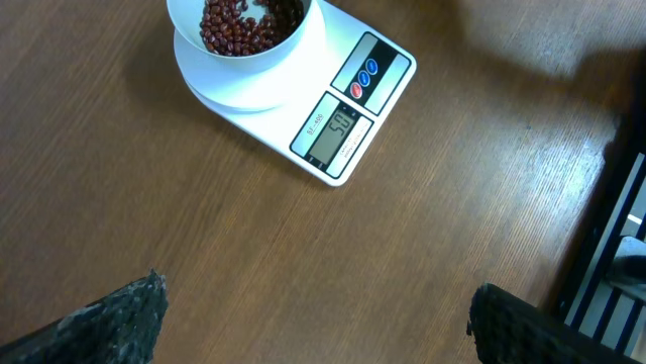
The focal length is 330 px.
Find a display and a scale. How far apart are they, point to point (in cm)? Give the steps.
Display: at (335, 131), depth ≈ 31.3 cm
Scale: at (310, 105), depth ≈ 31.3 cm
Gap across the image ≈ 3.5 cm
Depth gap = 31.3 − 31.3 = 0.0 cm
Total distance = √(gap across the image² + depth gap²) = √(3.5² + 0.0²) = 3.5 cm
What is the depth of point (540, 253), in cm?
31.3
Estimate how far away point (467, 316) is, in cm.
30.6
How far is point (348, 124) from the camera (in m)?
0.315
